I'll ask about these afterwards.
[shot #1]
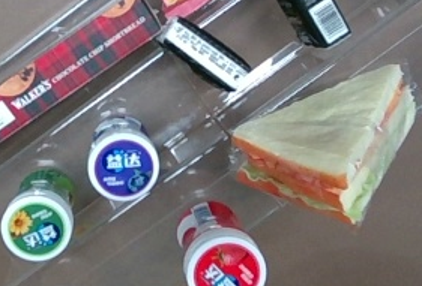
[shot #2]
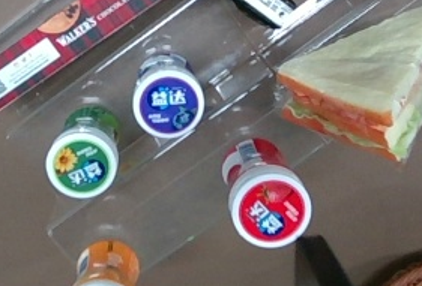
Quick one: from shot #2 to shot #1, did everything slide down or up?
Down.
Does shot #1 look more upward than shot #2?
Yes.
